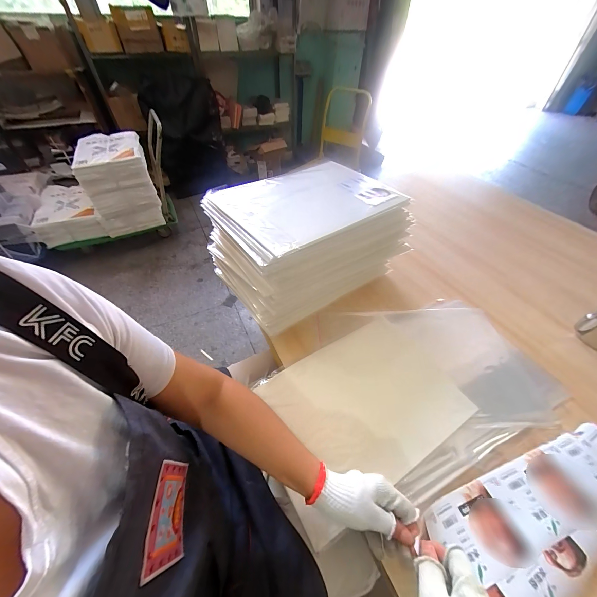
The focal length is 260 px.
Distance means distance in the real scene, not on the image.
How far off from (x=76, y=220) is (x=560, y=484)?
2.281 m

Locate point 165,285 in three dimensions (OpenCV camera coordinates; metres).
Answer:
(-0.908, -0.087, 1.741)

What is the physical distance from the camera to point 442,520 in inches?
14.40

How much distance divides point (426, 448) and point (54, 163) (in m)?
2.612

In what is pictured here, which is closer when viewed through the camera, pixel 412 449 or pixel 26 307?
pixel 26 307

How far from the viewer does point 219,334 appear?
1517 millimetres

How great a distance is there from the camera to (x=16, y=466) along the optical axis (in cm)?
14.3

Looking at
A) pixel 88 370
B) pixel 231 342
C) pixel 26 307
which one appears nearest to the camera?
pixel 26 307

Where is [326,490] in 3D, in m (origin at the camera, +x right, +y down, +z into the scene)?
(0.035, 0.242, 0.323)

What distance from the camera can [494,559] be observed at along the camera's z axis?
0.343 m

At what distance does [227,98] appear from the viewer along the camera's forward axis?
6.631ft

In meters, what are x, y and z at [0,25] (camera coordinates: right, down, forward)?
(-1.463, -1.339, 1.256)

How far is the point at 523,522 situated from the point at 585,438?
203 mm

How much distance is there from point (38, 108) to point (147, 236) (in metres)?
0.891

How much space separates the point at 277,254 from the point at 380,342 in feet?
1.035

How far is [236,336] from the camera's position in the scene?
1.548 m

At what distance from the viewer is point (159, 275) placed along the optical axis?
1.791 m

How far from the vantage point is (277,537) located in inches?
15.93

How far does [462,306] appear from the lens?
0.647 m

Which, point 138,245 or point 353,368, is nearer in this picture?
point 353,368

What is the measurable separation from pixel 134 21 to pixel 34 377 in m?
2.127

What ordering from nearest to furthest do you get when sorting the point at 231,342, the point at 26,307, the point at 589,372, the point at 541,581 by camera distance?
the point at 26,307
the point at 541,581
the point at 589,372
the point at 231,342

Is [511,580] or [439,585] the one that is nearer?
[439,585]
